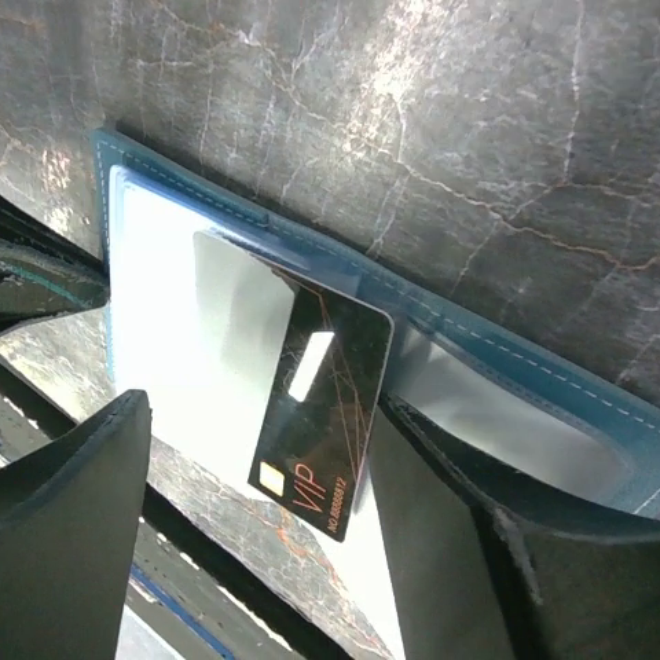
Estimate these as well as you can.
<question>how far left-right is the black card relative to the hand
Tell me briefly.</question>
<answer>My estimate is 1.7 centimetres to the right.</answer>
<question>Say the depth of the black card. Tell me briefly.</question>
<answer>Roughly 14.4 centimetres.</answer>
